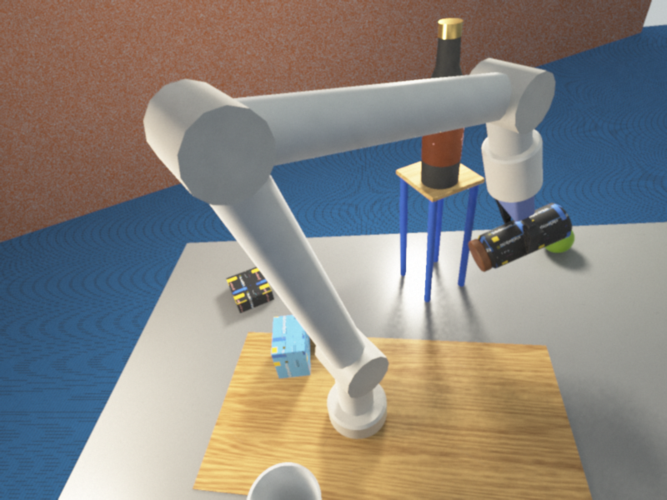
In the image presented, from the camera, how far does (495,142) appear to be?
51.4cm

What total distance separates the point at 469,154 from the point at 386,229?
2.995ft

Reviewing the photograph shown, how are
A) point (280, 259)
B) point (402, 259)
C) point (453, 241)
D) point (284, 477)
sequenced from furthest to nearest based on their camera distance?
1. point (453, 241)
2. point (402, 259)
3. point (284, 477)
4. point (280, 259)

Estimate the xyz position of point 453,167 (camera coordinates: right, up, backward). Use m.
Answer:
(0.183, 0.125, -0.635)

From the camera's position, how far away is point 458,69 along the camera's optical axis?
1.822 feet

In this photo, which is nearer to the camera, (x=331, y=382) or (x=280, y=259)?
(x=280, y=259)

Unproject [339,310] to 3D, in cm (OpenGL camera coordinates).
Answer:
(0.7, -6.5, -45.1)

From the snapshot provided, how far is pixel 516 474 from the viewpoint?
21.85 inches

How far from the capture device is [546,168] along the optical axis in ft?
7.951

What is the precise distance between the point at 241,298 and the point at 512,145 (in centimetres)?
55.1

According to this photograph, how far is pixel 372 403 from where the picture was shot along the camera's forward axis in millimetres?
608

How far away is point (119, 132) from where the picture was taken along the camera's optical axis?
2.396m

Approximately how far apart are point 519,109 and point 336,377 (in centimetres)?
37.7

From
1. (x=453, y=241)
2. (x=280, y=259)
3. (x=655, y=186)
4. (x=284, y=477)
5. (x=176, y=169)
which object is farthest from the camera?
(x=655, y=186)

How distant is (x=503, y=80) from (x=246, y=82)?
240.9 centimetres

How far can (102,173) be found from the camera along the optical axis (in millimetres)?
2472

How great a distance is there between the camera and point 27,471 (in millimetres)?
1368

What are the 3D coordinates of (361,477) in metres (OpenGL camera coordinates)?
(0.038, -0.311, -0.571)

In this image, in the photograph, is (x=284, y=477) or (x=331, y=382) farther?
(x=331, y=382)

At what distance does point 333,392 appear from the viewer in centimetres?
63.4

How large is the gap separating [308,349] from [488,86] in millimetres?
482

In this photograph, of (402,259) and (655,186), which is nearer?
(402,259)

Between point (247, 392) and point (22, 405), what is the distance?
1.384 m
